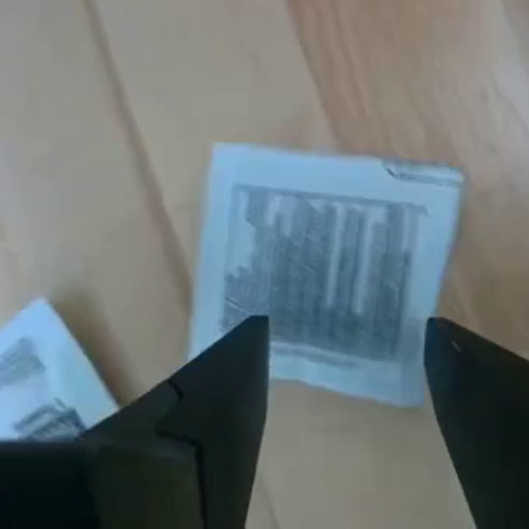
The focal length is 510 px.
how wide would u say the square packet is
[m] 0.057 metres
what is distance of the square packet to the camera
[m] 0.118 metres
